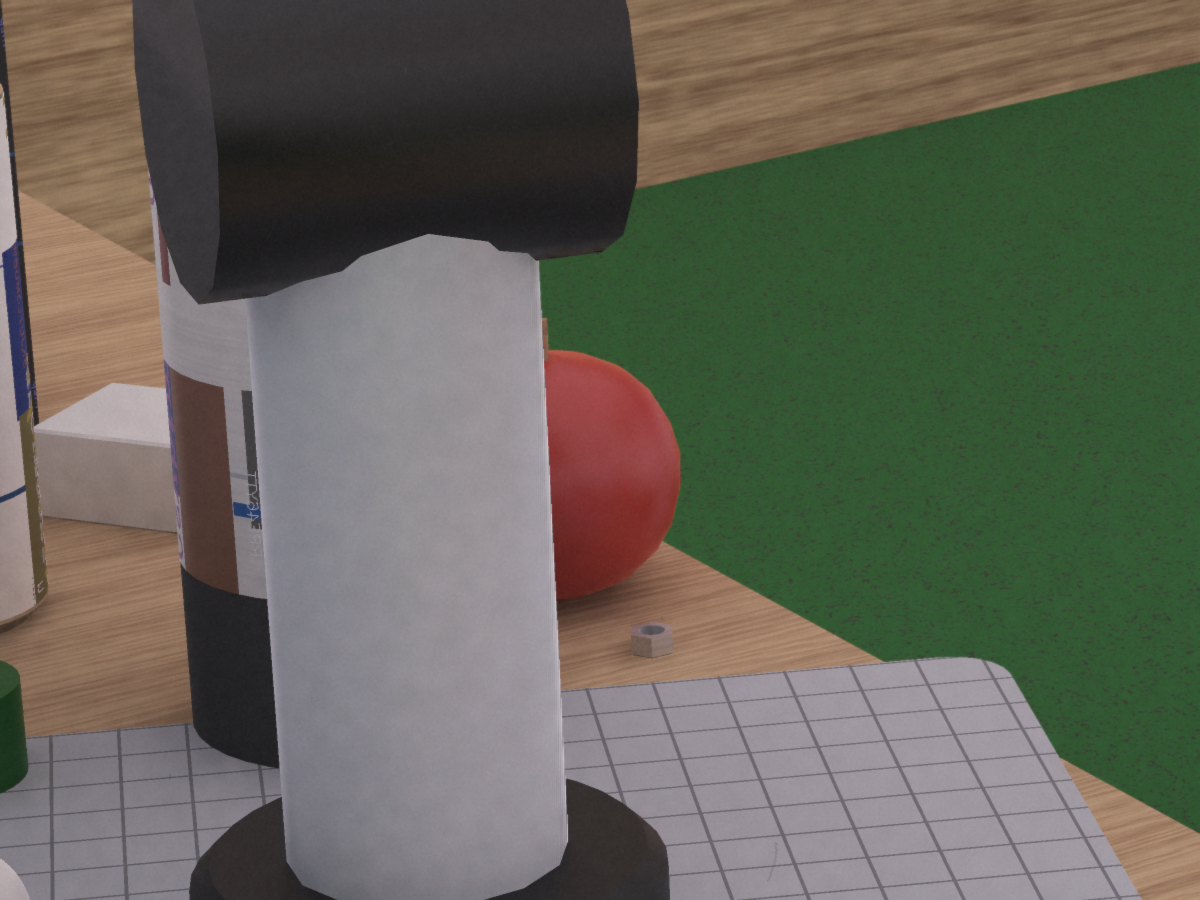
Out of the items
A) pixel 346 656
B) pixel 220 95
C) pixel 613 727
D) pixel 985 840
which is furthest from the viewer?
pixel 613 727

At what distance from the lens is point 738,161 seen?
3.947 meters

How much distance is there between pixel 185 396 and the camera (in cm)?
96.1

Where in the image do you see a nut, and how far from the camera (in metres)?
(651, 639), 1.026 metres

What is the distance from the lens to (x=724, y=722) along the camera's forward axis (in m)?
0.988

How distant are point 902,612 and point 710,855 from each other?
6.419 ft

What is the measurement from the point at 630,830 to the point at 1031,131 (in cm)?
321.4

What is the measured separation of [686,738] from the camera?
3.215 feet

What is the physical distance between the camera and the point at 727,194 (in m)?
3.858

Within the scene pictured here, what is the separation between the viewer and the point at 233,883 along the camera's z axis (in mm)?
831

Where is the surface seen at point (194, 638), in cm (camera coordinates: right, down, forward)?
(-9.0, 4.2, 98.4)

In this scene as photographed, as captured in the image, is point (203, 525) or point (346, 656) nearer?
point (346, 656)

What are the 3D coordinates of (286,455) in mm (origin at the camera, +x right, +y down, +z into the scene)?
(-57, 1, 798)

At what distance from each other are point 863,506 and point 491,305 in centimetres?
229.0

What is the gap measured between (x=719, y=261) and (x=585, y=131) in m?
2.893

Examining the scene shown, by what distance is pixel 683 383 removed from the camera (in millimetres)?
3351

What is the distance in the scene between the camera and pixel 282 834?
85.1 centimetres
